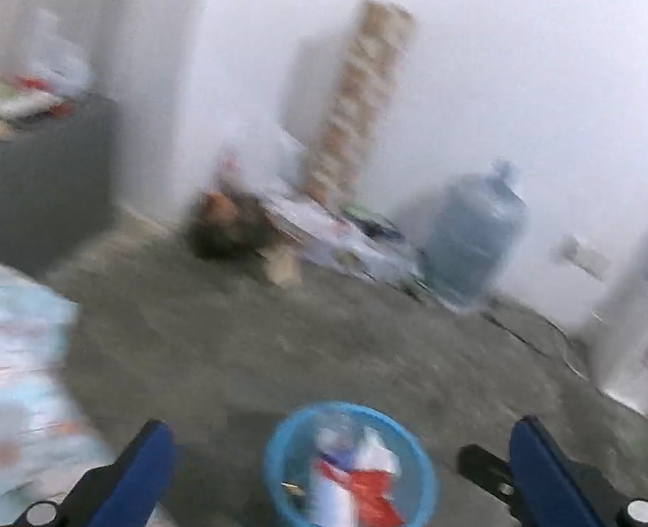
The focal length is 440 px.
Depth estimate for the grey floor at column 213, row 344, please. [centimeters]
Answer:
98.5 centimeters
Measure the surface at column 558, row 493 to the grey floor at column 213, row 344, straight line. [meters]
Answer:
0.971 meters
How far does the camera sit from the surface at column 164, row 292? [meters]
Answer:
1.078 meters
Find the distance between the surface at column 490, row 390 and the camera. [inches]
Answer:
43.1 inches
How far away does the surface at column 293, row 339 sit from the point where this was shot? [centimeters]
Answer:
106.6 centimeters
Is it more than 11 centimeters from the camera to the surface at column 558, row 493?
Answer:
no
